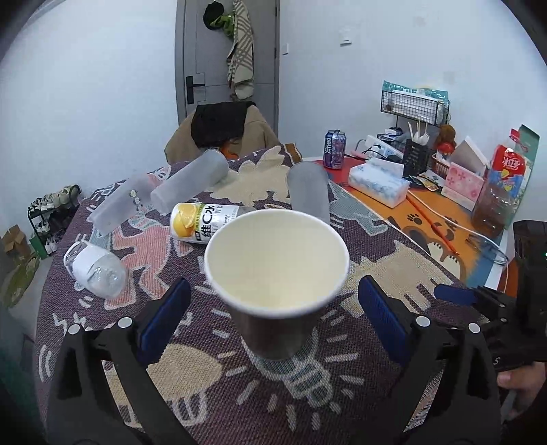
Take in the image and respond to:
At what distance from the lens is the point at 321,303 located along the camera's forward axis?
97mm

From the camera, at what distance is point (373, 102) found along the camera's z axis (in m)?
0.885

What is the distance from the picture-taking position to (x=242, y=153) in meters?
0.960

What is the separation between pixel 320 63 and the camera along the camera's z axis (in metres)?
1.106

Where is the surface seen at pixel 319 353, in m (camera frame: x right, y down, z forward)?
(0.049, 0.142, 0.188)

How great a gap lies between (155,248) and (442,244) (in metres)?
0.552

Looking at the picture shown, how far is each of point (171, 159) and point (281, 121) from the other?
115.9 centimetres

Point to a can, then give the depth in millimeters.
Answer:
(334,149), 579 millimeters

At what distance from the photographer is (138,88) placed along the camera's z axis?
3.746 feet

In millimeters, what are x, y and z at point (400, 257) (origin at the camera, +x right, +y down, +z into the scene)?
(209, 62, 297)

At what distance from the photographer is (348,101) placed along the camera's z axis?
1.033 metres

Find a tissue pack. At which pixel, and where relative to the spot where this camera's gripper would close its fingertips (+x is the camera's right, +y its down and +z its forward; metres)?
(378, 183), offset (0.244, -0.118, 0.311)

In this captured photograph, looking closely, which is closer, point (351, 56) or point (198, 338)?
point (198, 338)

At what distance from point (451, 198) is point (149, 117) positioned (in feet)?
6.275

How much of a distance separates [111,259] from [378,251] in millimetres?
402

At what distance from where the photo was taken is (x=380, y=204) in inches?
17.87

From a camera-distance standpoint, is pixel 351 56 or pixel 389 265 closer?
pixel 389 265

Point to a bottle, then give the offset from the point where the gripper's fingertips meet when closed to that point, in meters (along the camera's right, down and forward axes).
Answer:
(202, 223), offset (-0.101, -0.030, 0.156)

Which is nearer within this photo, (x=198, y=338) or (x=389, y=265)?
(x=198, y=338)

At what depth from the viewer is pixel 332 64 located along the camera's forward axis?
1017 millimetres

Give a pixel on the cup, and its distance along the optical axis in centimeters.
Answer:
(277, 274), 15.0 centimeters
